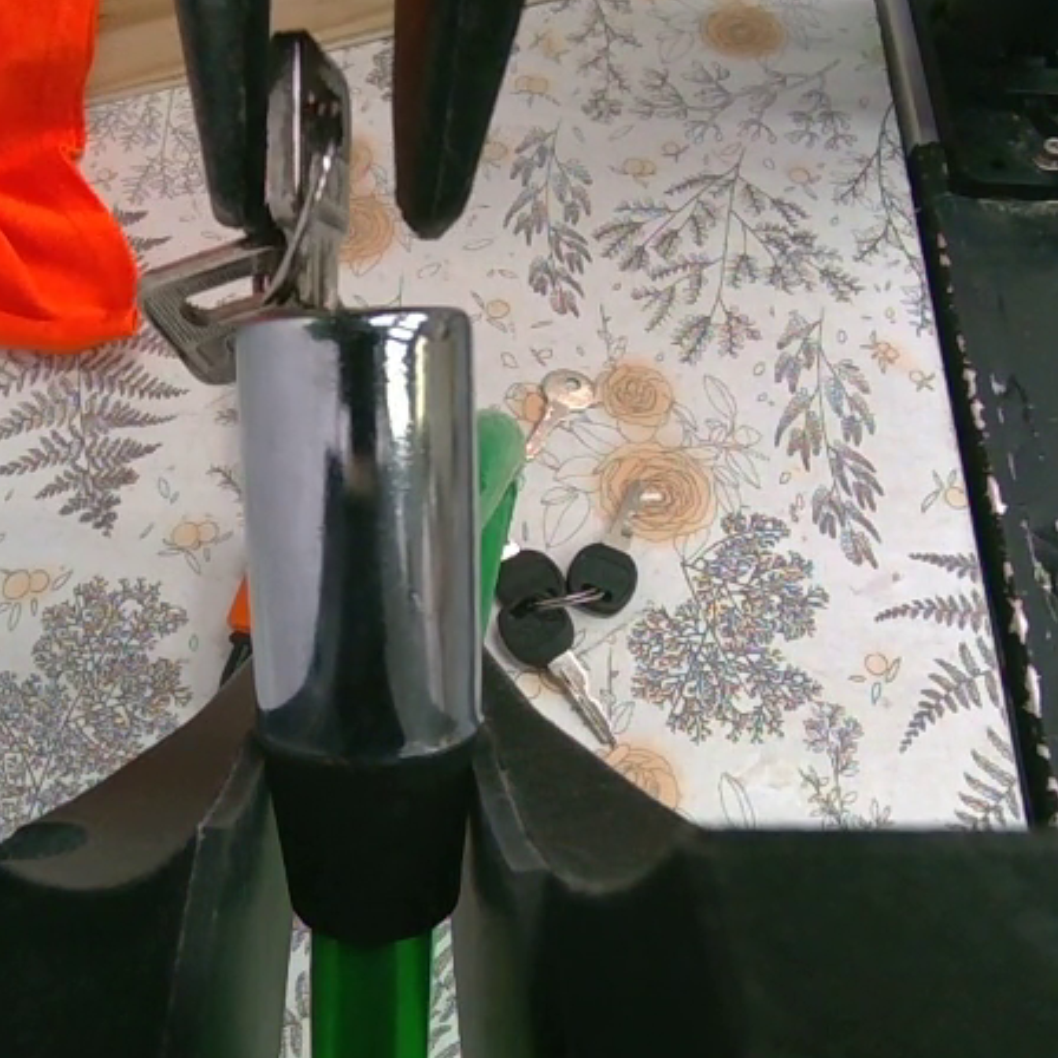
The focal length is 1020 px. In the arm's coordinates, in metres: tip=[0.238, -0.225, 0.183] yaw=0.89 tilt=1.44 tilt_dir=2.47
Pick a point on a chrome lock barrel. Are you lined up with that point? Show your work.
Chrome lock barrel: pixel (350, 541)
Spot straight below the gripper: (377, 643)
Error right in the image ~ 0.002 m
Error up in the image ~ -0.020 m (measured parallel to the ground, though from here the point appears above the landing spot)
Image right, in the arm's axes = (cos(yaw), sin(yaw)) = (cos(0.89), sin(0.89)) = (0.629, 0.777)
Image up, in the arm's axes = (-sin(yaw), cos(yaw)) = (-0.777, 0.629)
Move = error right * image right + error up * image up = 0.002 * (0.629, 0.777) + (-0.020) * (-0.777, 0.629) = (0.017, -0.011) m
New position = tip + move = (0.238, -0.225) + (0.017, -0.011) = (0.255, -0.236) m
Length of the move = sqrt(0.017**2 + (-0.011)**2) = 0.02025 m
Lined up (within 0.02 m)? 0.02025 >= 0.02, so no
